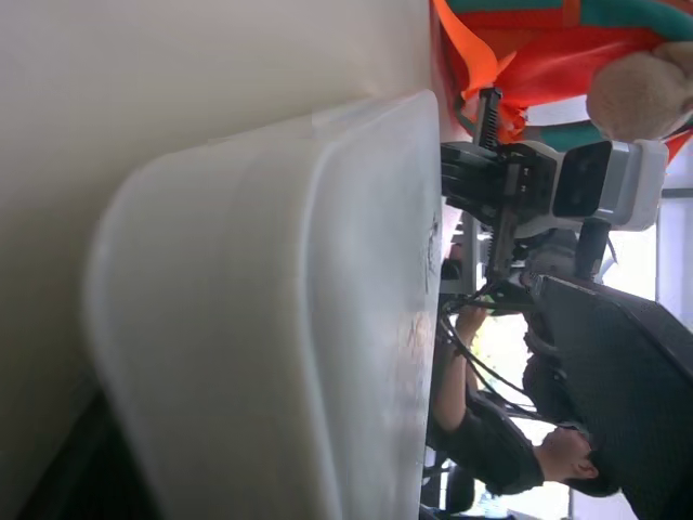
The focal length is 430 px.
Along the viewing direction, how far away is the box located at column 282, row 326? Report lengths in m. 0.054 m
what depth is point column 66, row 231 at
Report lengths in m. 0.080 m
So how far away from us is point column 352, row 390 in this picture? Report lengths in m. 0.074 m
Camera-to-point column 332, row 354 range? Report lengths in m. 0.064 m
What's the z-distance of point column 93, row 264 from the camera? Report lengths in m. 0.061 m
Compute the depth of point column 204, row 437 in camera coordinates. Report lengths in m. 0.058 m
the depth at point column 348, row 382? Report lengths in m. 0.072 m
